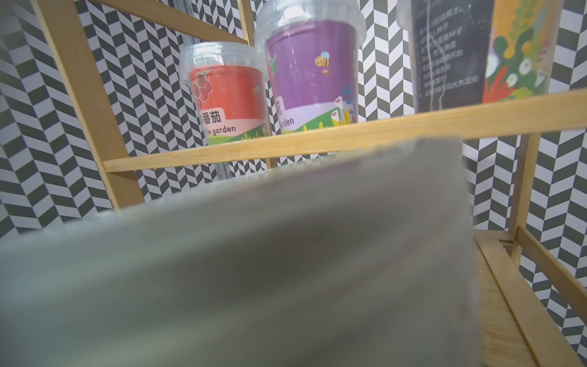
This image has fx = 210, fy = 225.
Input: camera to pixel column 523, row 168 distance pls
Output: I'd estimate 8.6 inches.
Input: Estimate the distance that separates pixel column 105, row 102 and pixel column 523, row 168.
Output: It comes to 15.7 inches.
Input: Of pixel column 105, row 102 and pixel column 257, row 303, which lies nearer to the camera?
Output: Pretty sure it's pixel column 257, row 303.
Input: What is the distance between pixel column 438, row 345 and pixel column 257, row 303, measured point to point?
Output: Just about 4.4 inches.
Input: What's the 3D distance pixel column 537, row 29 to pixel column 78, row 149?
Output: Approximately 25.6 inches.
Input: What is the depth value of pixel column 537, row 29?
Output: Maybe 3.0 inches.
Input: What's the distance to pixel column 78, row 149 from the camera position?
Output: It's about 16.4 inches away.
Input: Tell me: pixel column 392, row 335 or pixel column 438, row 345, which is nearer the camera?
Output: That's pixel column 392, row 335.
